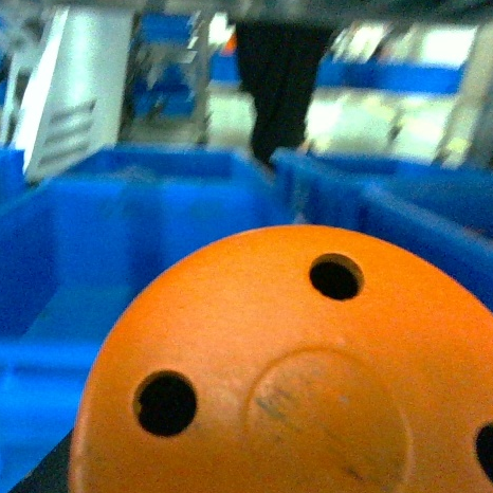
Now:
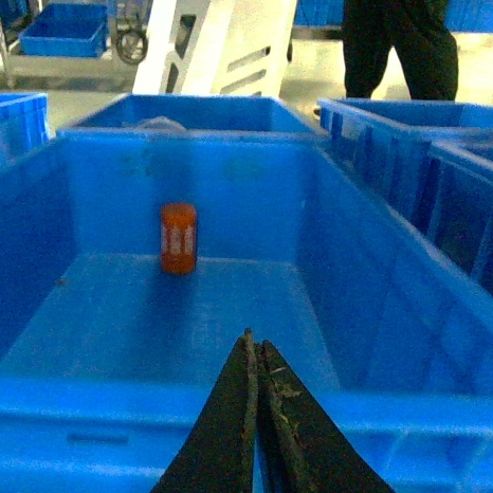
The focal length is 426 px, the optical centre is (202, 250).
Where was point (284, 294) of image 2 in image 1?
hidden
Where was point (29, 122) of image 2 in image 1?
[10, 171]
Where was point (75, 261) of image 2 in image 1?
[57, 295]
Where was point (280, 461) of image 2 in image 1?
on the gripper
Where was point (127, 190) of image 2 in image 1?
[104, 231]
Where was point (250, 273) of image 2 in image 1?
hidden
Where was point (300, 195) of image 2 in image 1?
hidden
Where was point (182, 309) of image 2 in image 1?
hidden
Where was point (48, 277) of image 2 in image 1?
[33, 307]
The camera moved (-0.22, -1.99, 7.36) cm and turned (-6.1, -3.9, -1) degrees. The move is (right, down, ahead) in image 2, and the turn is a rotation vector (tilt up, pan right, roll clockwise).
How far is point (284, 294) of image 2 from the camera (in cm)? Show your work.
In image 1: hidden, so can't triangulate
Depth by eye ≈ 49.8 cm
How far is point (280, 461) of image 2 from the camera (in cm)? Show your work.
In image 1: it moves with the camera, so can't triangulate
Depth by eye ≈ 6.8 cm
